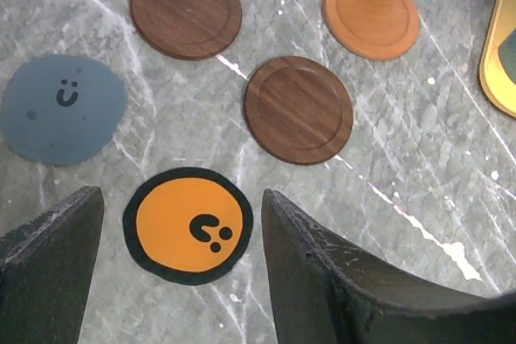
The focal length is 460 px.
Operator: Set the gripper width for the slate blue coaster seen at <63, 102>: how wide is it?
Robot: roughly 8.3 cm
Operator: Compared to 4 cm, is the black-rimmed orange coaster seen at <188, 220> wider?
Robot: yes
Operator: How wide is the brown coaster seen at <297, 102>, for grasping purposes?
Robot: roughly 9.1 cm
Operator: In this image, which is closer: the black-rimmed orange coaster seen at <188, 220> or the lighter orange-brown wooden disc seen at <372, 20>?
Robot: the black-rimmed orange coaster
